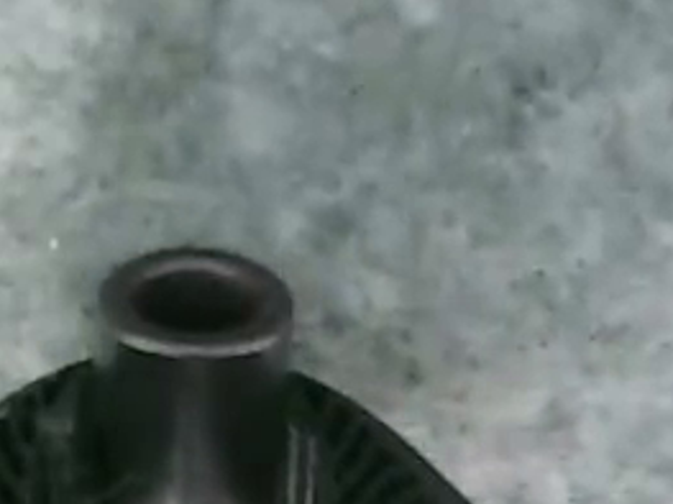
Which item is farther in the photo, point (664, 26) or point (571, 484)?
point (571, 484)

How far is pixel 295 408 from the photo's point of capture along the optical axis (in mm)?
114

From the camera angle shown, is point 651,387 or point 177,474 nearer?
point 177,474

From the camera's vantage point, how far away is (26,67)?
0.110 meters

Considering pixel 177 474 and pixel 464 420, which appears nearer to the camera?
pixel 177 474

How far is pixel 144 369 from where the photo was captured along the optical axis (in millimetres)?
102

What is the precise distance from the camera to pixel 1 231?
11.7cm

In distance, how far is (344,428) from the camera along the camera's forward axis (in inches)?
4.41

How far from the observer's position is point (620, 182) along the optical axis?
0.117 meters

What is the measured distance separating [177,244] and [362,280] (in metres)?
0.019

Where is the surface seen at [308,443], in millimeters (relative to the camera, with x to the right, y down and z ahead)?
(-3, 18, 111)

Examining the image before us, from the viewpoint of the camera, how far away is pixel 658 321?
0.405ft

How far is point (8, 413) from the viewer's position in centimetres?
10.9

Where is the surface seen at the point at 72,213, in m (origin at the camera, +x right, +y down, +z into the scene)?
(-0.027, -0.004, 0.116)

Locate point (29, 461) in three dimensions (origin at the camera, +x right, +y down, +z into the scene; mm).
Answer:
(-28, 19, 105)

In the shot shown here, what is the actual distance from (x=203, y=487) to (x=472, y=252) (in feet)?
0.119

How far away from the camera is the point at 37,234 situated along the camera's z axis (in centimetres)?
11.7

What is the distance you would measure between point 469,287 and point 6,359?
0.164 ft

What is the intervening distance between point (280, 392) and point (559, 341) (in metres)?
0.033
